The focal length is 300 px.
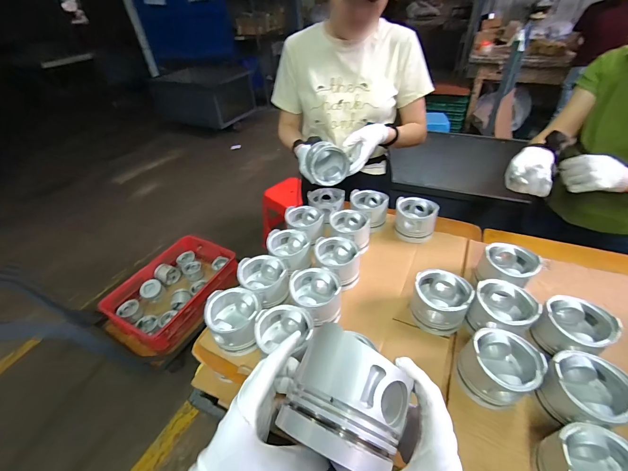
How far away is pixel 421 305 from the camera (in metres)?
0.589

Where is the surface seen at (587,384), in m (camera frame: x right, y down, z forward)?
(0.435, 0.236, 0.477)

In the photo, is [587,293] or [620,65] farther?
[620,65]

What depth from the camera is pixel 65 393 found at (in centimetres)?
144.7

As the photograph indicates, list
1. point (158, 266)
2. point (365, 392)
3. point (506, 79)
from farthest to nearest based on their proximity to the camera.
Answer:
point (506, 79) > point (158, 266) > point (365, 392)

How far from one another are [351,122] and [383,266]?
0.451 m

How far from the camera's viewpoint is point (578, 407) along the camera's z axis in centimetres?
42.3

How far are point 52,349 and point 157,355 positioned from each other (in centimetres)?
63.4

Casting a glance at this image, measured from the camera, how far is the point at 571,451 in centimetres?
41.4

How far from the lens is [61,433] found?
1.356 metres

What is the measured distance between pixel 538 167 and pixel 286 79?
2.446 feet

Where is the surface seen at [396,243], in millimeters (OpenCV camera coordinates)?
(225, 23, 824)

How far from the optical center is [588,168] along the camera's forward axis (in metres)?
0.688

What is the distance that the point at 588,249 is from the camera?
74.5 cm

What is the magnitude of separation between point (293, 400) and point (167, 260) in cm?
167.8

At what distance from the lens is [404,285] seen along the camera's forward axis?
69.6 centimetres

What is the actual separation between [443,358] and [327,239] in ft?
1.123

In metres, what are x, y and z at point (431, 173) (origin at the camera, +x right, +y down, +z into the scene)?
(0.776, -0.408, 1.984)

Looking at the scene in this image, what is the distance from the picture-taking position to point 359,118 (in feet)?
2.955

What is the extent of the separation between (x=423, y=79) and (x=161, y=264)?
5.136ft

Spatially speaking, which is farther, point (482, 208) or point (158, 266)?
point (158, 266)

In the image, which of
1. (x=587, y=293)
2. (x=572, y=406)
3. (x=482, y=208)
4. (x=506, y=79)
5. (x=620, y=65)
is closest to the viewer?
(x=572, y=406)

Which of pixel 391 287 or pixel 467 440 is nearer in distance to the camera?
pixel 467 440
